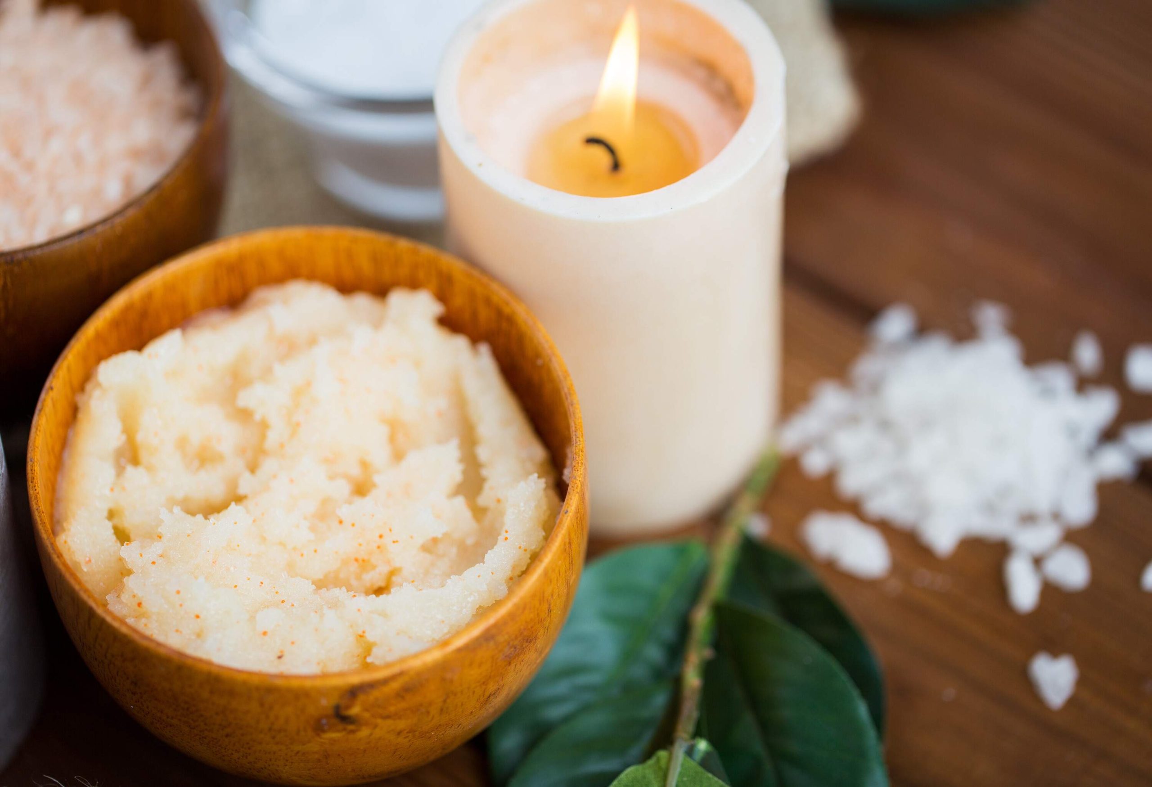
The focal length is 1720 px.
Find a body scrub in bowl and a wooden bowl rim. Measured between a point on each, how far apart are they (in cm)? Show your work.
Body scrub in bowl: pixel (302, 482), depth ≈ 30.4 cm
Wooden bowl rim: pixel (358, 673), depth ≈ 27.8 cm
Offset across the image ≈ 3.2 cm
Depth offset = 30.4 - 27.8 = 2.6 cm
Straight-line distance = sqrt(offset across the image^2 + depth offset^2) = sqrt(3.2^2 + 2.6^2) = 4.1 cm
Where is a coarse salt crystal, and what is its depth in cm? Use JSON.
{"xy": [847, 544], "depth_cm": 36.6}
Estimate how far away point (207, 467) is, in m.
0.312
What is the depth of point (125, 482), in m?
0.304
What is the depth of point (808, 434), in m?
0.383
